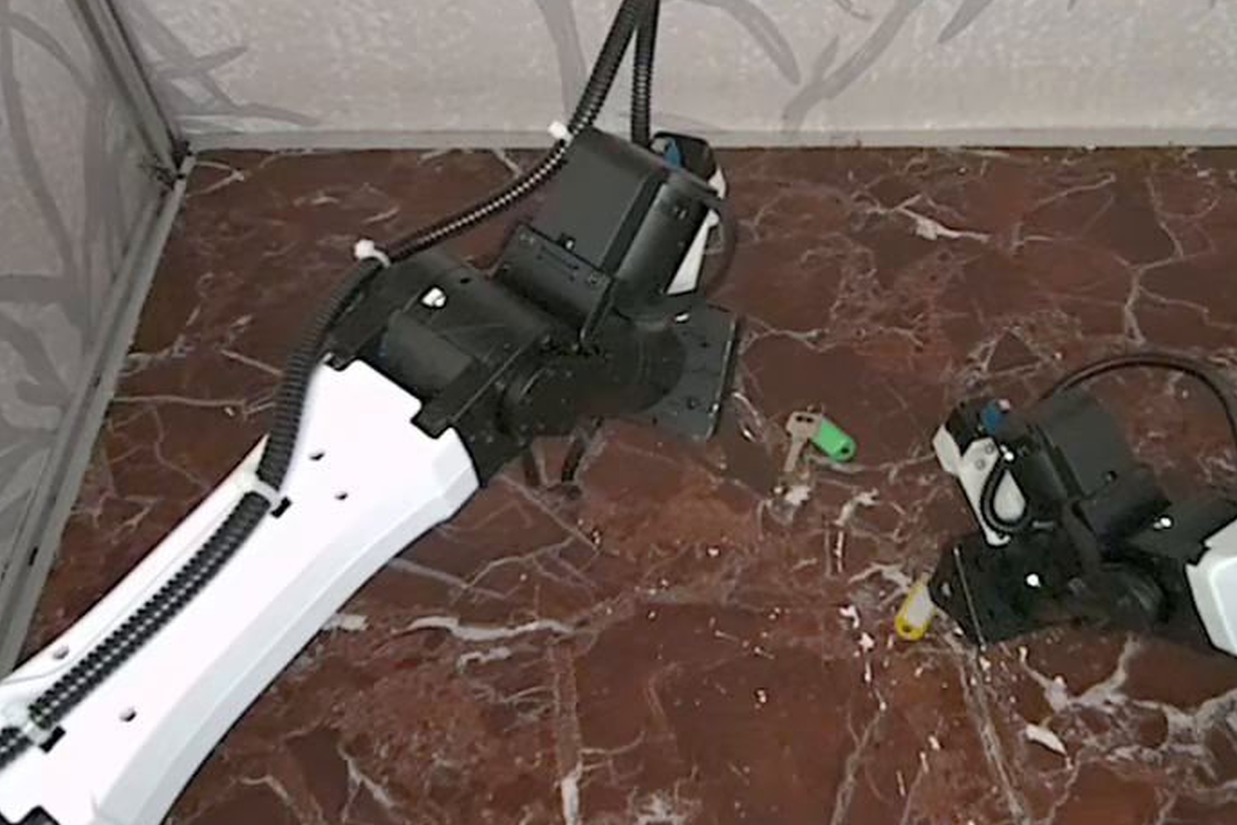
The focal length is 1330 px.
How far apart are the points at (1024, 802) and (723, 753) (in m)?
0.198
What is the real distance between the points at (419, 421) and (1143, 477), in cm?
43.1
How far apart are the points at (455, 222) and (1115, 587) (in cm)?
38.2
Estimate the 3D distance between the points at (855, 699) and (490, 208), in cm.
50.7
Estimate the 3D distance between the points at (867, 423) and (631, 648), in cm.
25.4
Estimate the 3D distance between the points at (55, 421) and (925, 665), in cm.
73.2
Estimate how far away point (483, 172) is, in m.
1.218
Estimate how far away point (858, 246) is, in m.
1.166
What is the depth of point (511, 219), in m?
0.563
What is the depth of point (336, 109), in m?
1.256
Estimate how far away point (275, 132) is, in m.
1.256
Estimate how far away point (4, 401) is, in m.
1.028
